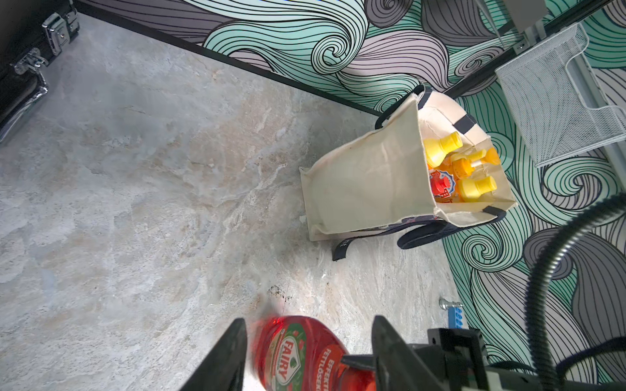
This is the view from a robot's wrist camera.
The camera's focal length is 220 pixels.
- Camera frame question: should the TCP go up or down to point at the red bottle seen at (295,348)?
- Down.
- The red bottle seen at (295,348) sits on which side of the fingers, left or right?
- Left.
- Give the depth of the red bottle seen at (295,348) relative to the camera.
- 26.2 centimeters.
